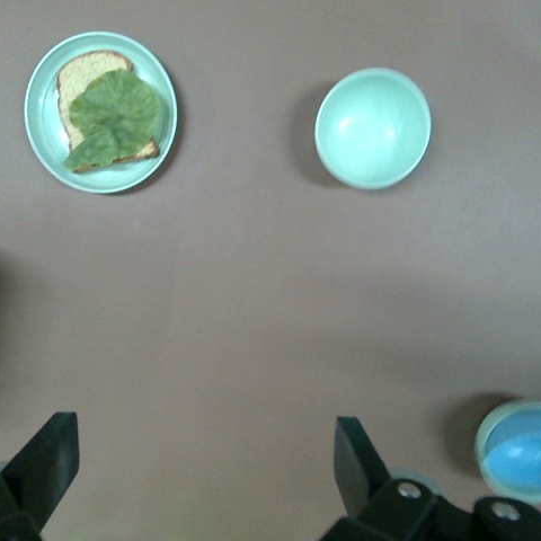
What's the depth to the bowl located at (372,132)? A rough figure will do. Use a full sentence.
The image puts the bowl located at (372,132) at a depth of 56 centimetres.
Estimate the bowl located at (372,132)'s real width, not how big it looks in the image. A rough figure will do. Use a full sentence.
The breadth of the bowl located at (372,132) is about 13 centimetres.
